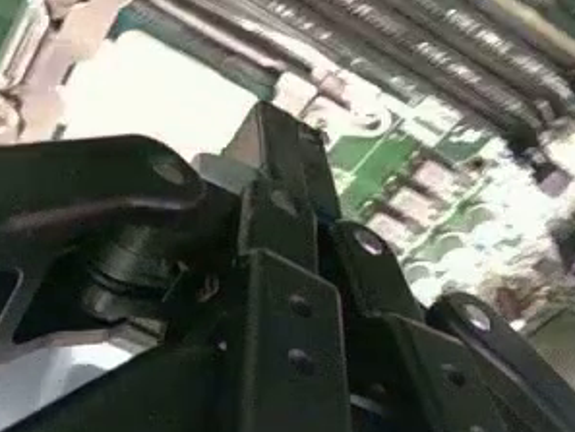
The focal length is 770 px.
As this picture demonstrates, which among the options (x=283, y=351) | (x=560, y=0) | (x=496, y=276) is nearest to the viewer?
(x=283, y=351)

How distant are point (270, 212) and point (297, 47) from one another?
80 mm

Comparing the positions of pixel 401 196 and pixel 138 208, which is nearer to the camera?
pixel 138 208

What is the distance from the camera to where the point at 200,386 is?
0.270ft

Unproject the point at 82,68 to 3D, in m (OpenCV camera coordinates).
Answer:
(-0.051, -0.036, 0.185)

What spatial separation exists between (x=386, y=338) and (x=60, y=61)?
0.394 ft

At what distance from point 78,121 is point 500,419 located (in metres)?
0.138

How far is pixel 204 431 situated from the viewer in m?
0.077

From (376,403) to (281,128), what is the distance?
2.81 inches

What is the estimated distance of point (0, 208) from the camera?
0.085 meters

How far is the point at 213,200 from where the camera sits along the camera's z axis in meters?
0.119

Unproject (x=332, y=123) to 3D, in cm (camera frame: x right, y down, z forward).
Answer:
(1.1, -2.4, 20.0)

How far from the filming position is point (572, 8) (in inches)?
7.08

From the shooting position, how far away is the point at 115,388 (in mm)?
76

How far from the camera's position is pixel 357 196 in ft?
0.717

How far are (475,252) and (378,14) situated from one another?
0.083 metres

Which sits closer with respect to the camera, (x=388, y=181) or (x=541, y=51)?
(x=541, y=51)

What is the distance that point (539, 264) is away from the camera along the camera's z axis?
234mm

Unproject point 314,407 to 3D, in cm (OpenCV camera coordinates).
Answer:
(0.3, 1.9, 7.8)

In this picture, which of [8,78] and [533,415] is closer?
[533,415]

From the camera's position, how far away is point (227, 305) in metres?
0.095

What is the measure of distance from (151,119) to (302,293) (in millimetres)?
110

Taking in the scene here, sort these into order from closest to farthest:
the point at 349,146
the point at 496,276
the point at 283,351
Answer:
the point at 283,351, the point at 349,146, the point at 496,276
